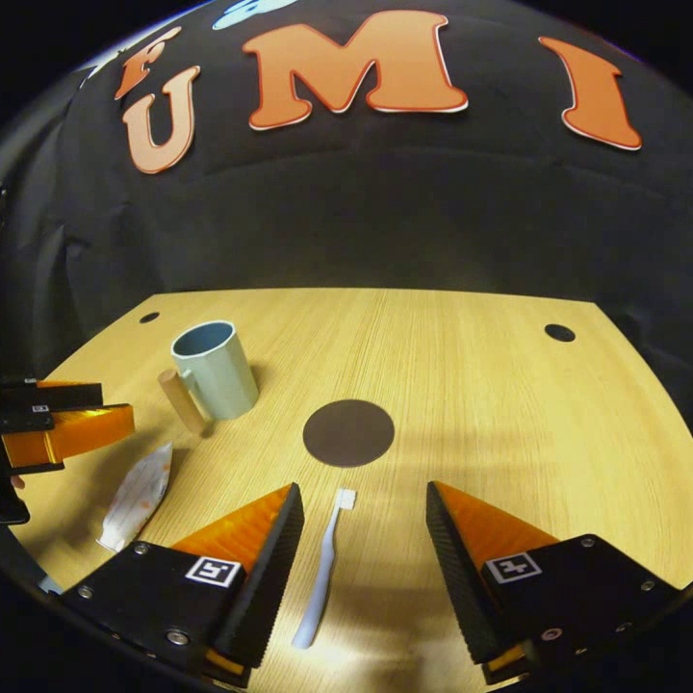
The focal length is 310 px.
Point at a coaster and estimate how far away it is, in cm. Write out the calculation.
Location: (348, 433)
Endpoints: (303, 433), (394, 433)
Size in the image = 394 - 303 = 91 px
Actual size: about 8.9 cm
Distance from the camera = focal length * actual size / size in the image = 310 * 8.9 / 91 = 30.3 cm
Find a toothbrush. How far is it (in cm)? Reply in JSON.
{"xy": [324, 568], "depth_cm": 17.4}
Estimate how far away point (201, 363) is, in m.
0.265
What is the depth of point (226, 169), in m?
0.443
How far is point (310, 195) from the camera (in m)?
0.464
